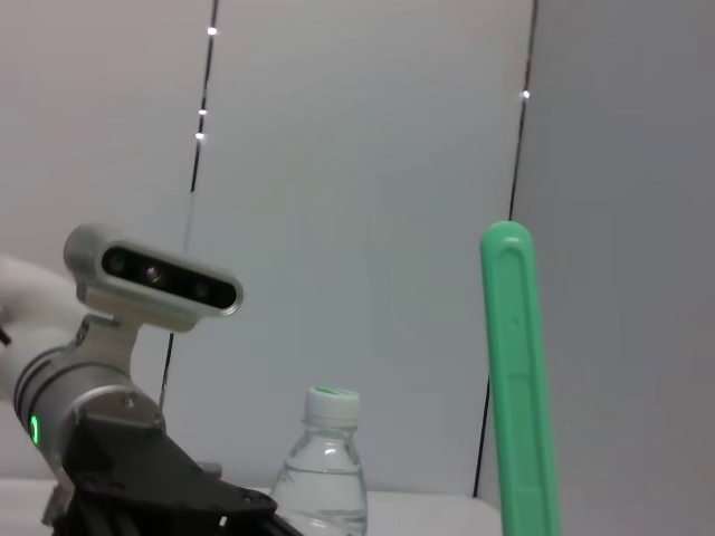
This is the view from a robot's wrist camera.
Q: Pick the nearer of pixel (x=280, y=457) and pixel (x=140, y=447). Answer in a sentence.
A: Between pixel (x=140, y=447) and pixel (x=280, y=457), the nearer to the camera turns out to be pixel (x=140, y=447).
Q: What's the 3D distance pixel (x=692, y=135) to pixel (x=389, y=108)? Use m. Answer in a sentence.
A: The direct distance between pixel (x=692, y=135) and pixel (x=389, y=108) works out to 0.346 m.
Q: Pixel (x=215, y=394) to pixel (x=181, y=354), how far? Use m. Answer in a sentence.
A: The straight-line distance between pixel (x=215, y=394) and pixel (x=181, y=354) is 0.061 m.
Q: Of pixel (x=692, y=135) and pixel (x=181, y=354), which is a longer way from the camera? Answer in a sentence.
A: Comparing pixel (x=181, y=354) and pixel (x=692, y=135), the more distant object is pixel (x=181, y=354).
